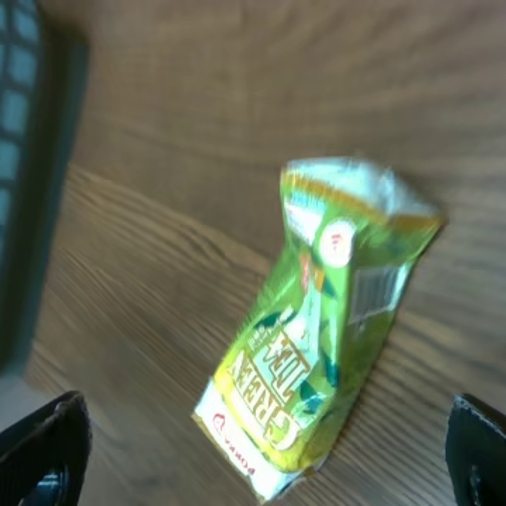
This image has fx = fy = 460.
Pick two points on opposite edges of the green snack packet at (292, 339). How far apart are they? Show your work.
True span ~ 13.1 cm
Edges: (233, 462), (377, 166)
Span in the image = sqrt((377 - 233)**2 + (462 - 166)**2) = 329 px
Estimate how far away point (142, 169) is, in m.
0.31
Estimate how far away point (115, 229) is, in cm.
33.1
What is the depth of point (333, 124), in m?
0.21
